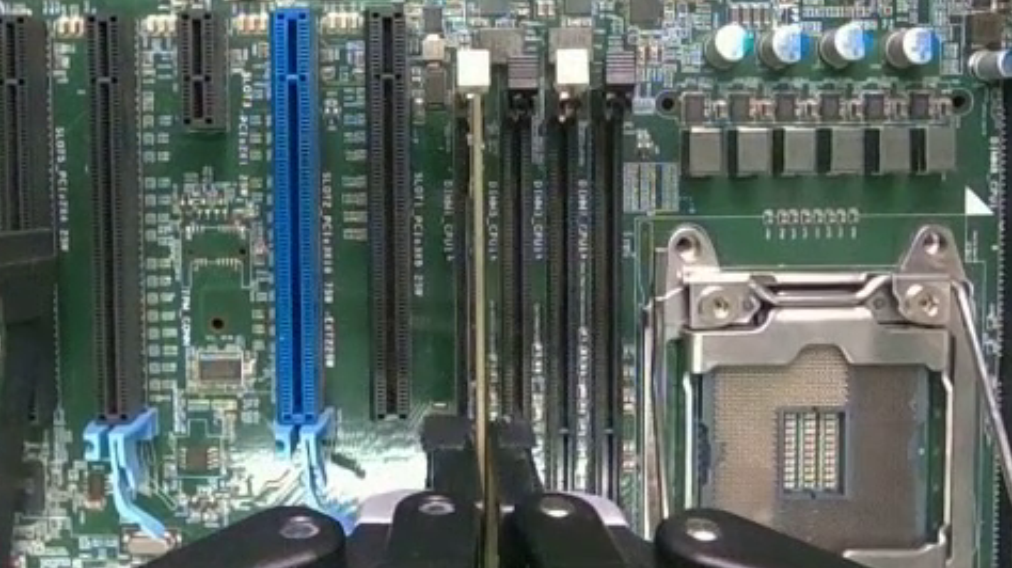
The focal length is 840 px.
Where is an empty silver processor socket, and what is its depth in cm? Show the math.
Location: (808, 430)
Edge pixels: (673, 406), (978, 406)
Span in the image = 978 - 673 = 305 px
Real span ≈ 7.0 cm
Distance from the camera = focal length · real span / span in the image = 840 · 7.0 / 305 = 19.3 cm
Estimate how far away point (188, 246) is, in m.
0.192
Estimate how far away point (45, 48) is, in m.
0.189
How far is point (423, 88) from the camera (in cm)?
19.0
